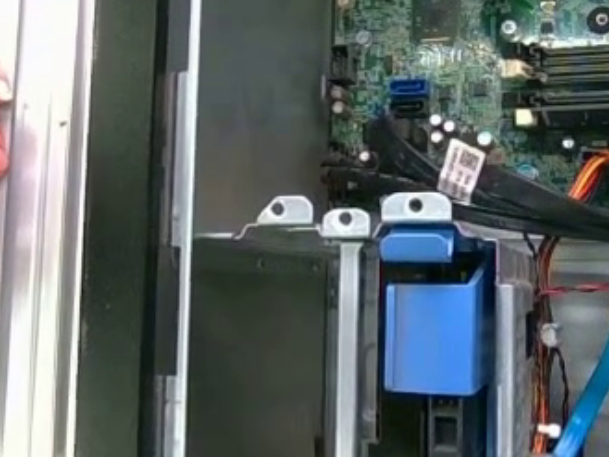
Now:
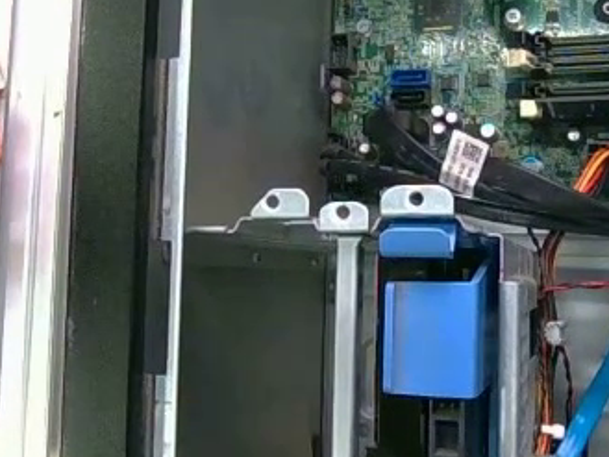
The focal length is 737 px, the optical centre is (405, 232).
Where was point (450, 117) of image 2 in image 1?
[448, 126]
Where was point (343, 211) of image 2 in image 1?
[345, 218]
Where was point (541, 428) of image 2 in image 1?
[537, 427]
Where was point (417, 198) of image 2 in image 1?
[416, 205]
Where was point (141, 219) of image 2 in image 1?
[152, 226]
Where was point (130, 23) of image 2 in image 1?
[141, 38]
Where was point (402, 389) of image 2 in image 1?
[403, 387]
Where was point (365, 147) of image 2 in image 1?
[365, 155]
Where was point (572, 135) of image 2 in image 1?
[567, 143]
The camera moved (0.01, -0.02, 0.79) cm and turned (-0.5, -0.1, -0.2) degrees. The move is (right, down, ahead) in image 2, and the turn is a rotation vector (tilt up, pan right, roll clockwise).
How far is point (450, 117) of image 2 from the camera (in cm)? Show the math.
Same point in image 1: (448, 126)
Lens distortion: small
Without the rotation = (448, 126) rotated by (0.5, 0.1, 0.2) degrees = (450, 120)
Disparity in y = 120 - 117 = 3 px, too small to triangulate
Estimated depth ~ 30.8 cm
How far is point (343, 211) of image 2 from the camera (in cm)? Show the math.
Same point in image 1: (345, 218)
Lens distortion: small
Without the rotation = (345, 218) rotated by (0.5, 0.1, 0.2) degrees = (346, 211)
Disparity in x = 346 - 343 = 3 px, too small to triangulate
Estimated depth ~ 17.9 cm
